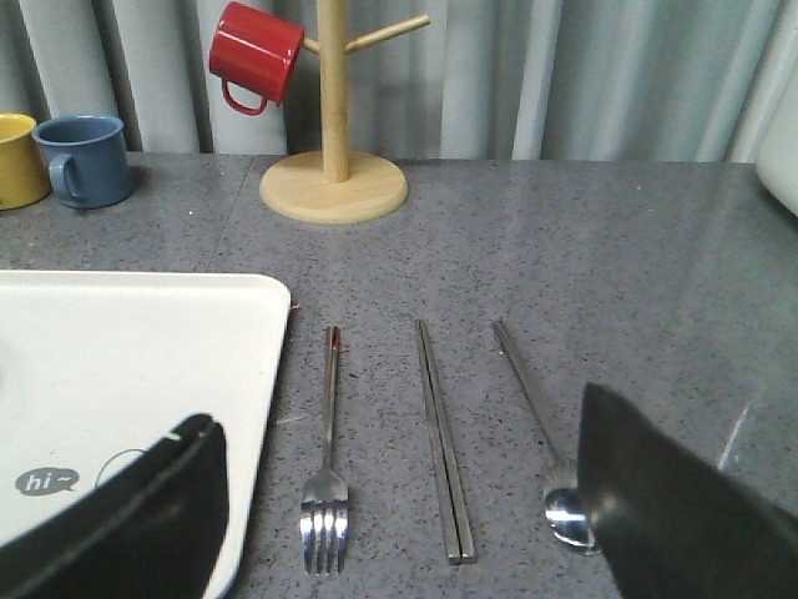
fingertips to the fork under 9cm? (yes/no)
no
What tool-frame translation puts the tip on the spoon in cm? Answer in a sentence.
The fingertips need to go 8.6cm right, 15.6cm down and 16.4cm forward.
After a 10cm push forward along its pointing axis, is the end effector still shy of the plate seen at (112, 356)? (yes/no)
yes
